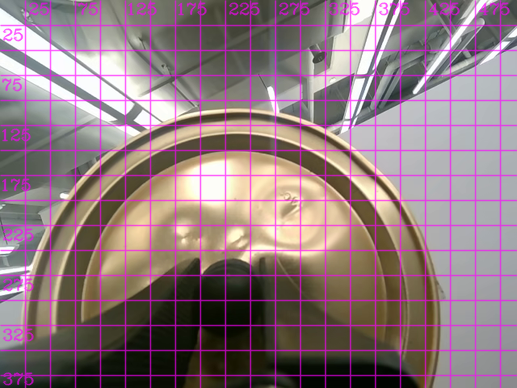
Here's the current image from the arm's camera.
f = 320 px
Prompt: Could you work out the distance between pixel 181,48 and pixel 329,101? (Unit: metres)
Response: 2.11 m.

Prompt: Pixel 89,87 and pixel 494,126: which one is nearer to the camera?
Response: Pixel 494,126.

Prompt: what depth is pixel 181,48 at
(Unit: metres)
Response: 1.85 m.

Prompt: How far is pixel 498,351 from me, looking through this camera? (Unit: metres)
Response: 0.38 m.

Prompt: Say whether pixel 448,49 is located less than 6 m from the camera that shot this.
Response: Yes.

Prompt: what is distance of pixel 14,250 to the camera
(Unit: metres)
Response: 3.05 m.

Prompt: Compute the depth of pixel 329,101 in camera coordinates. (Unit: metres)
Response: 3.56 m.

